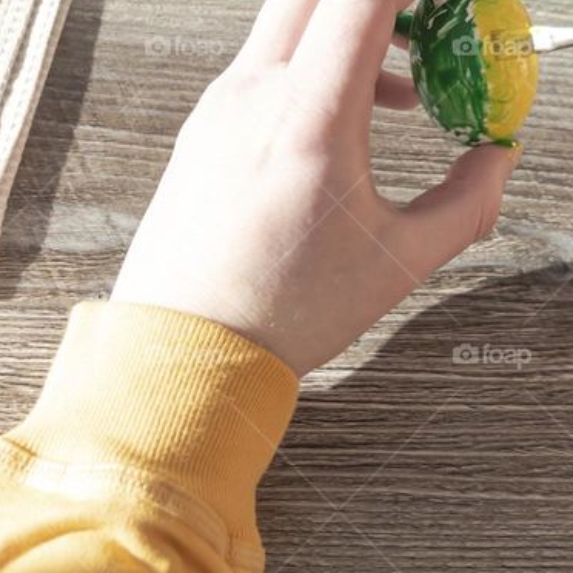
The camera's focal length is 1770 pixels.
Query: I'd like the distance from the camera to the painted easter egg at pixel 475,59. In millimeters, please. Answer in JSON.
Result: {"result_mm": 533}
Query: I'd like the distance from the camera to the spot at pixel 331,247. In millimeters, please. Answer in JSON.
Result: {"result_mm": 496}
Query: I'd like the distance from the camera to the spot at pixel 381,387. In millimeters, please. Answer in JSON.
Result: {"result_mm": 543}
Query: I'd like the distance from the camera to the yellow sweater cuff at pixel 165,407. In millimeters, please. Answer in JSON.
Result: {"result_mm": 479}
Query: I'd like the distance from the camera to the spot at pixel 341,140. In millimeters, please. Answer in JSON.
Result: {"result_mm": 499}
